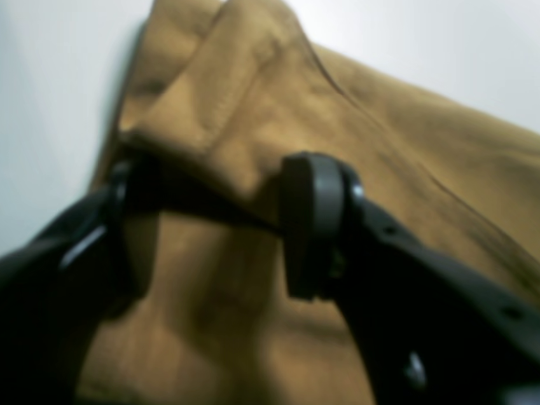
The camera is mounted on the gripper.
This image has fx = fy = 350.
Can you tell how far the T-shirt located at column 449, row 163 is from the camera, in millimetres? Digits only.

158

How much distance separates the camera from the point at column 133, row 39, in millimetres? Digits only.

130

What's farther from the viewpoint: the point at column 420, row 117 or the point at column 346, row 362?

point at column 420, row 117

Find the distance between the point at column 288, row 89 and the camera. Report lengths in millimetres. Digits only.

133

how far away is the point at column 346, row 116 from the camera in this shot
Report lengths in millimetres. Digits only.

142

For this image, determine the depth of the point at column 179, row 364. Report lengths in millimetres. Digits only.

106

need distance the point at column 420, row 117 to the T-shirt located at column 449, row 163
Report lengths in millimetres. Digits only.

24

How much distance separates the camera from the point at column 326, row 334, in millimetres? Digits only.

123

